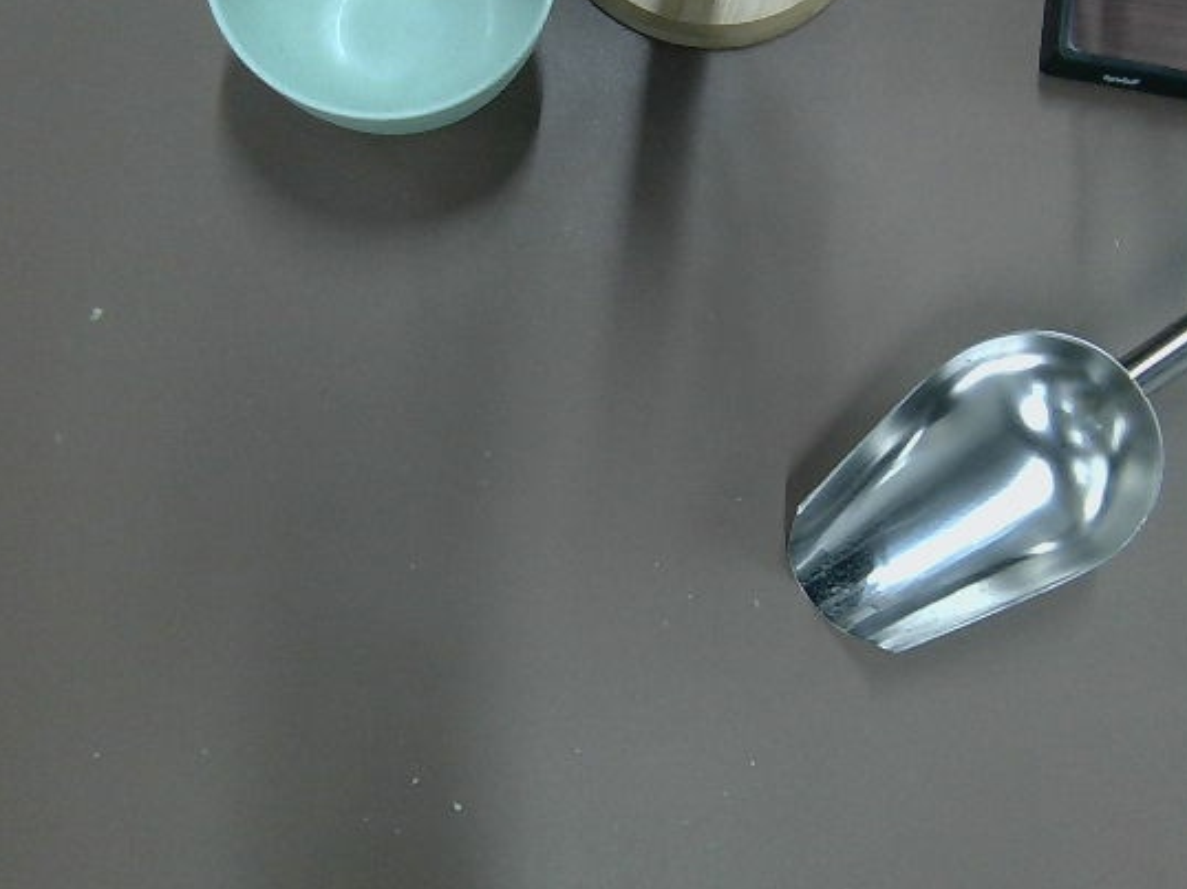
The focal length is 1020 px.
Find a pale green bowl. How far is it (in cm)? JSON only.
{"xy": [385, 3], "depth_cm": 43.3}
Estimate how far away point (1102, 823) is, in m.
0.414
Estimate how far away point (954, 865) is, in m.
0.408
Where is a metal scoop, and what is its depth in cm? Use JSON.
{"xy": [1011, 473], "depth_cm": 40.9}
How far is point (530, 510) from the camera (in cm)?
41.7
